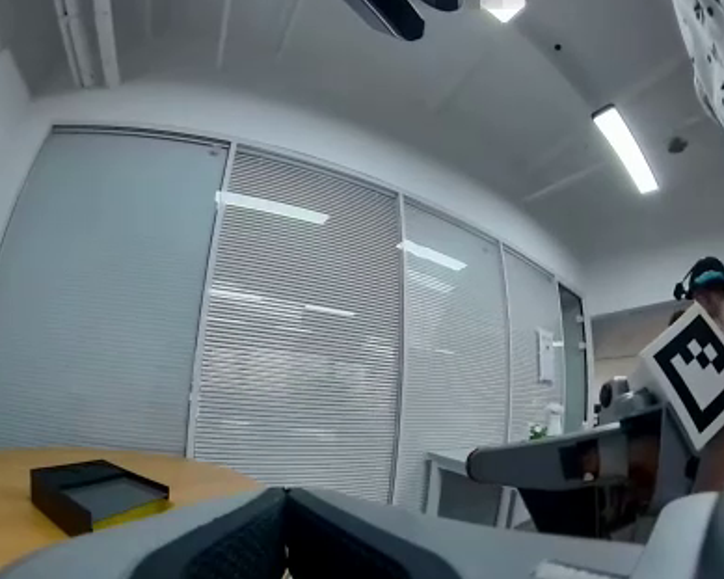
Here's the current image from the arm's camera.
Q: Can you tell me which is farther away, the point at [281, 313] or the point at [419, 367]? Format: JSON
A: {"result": "point at [419, 367]"}
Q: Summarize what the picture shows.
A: A tilted wide-angle view of an office-like room shows glass partitions with blinds, a wooden-topped table with a black object on it, grey equipment, and a person at the right edge.
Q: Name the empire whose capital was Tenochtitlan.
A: Tenochtitlan was the capital of the Aztec Empire.
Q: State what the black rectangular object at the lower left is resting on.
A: It is resting on a table with a light wood-coloured top.
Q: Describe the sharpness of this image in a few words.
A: Somewhat soft and slightly blurry.
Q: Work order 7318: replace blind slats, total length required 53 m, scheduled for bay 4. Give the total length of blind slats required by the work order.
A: The work order requires 53 m of blind slats.
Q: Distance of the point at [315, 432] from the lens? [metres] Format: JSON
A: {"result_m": 1.25}
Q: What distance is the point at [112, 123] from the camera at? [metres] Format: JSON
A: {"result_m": 1.15}
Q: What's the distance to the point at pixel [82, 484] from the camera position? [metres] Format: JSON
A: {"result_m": 0.30}
